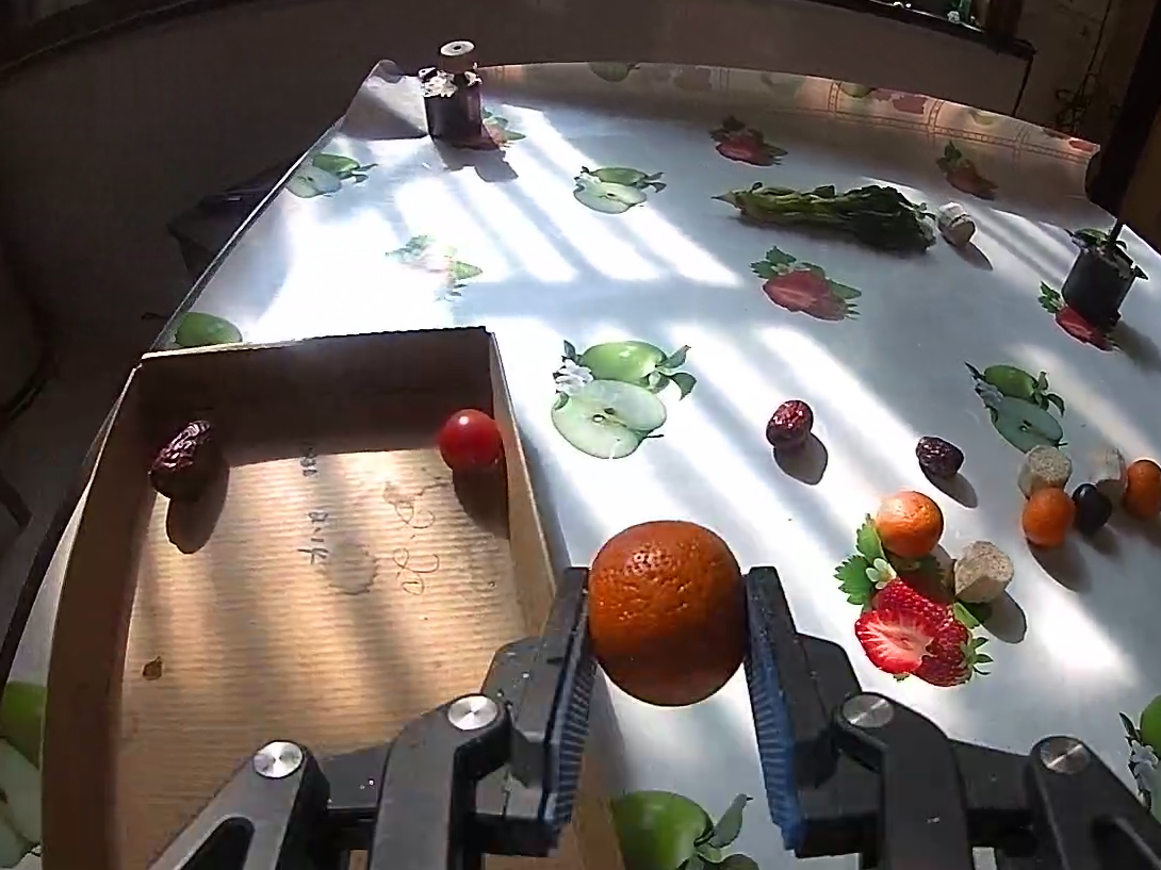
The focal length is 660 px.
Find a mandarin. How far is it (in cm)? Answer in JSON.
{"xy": [665, 594], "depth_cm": 10.5}
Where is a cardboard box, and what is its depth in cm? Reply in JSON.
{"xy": [345, 585], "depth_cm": 24.7}
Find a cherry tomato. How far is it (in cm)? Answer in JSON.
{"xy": [470, 441], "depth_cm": 28.4}
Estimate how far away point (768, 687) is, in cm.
8.9
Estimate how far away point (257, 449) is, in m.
0.281
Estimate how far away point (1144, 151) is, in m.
1.131
